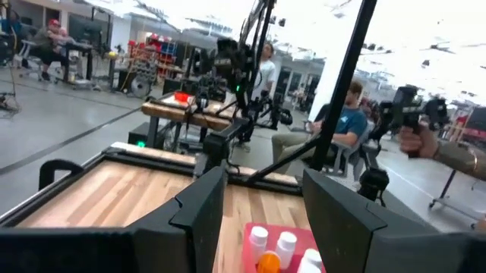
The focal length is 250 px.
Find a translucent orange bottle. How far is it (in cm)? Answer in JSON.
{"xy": [269, 262], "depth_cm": 49.7}
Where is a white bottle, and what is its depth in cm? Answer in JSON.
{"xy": [287, 240], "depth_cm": 52.2}
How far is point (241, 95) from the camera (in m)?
0.87
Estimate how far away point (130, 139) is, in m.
2.27
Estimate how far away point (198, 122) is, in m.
1.85
